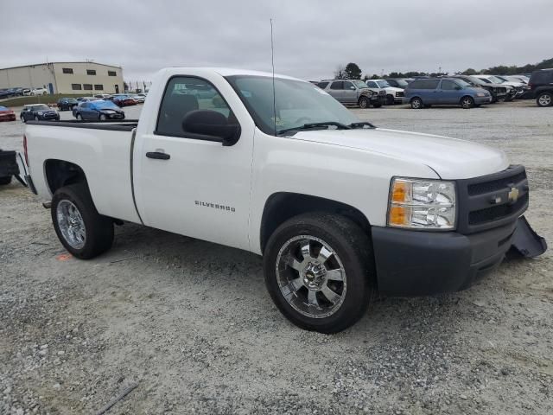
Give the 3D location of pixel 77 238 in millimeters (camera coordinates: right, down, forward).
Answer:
(-2115, 326, 4996)

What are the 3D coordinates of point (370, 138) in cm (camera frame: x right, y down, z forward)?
(67, -49, 336)

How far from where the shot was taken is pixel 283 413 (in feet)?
8.26

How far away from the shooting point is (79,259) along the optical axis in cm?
491

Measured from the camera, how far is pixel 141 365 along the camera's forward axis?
2990 mm

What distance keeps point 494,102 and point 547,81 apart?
4962 millimetres

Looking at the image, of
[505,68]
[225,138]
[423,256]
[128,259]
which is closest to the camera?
[423,256]

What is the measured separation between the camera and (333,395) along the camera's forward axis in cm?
265

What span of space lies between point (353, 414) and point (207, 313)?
4.97 feet

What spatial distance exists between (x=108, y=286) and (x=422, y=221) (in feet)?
9.28

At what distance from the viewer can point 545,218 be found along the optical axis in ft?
18.4

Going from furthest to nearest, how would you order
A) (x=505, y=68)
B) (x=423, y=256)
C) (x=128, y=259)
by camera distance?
(x=505, y=68) → (x=128, y=259) → (x=423, y=256)

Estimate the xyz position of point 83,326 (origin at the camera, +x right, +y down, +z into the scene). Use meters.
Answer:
(-1.43, 0.88, 3.49)

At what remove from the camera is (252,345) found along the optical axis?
3.18 metres

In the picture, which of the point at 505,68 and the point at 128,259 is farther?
the point at 505,68

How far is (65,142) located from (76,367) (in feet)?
8.50

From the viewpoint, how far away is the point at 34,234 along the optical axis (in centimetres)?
586

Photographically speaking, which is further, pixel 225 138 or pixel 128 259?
pixel 128 259

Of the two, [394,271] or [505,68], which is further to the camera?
[505,68]

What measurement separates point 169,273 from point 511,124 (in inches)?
609

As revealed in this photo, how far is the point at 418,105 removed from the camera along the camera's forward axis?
26.8 meters

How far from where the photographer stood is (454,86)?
24.8m

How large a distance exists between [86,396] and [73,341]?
0.70m
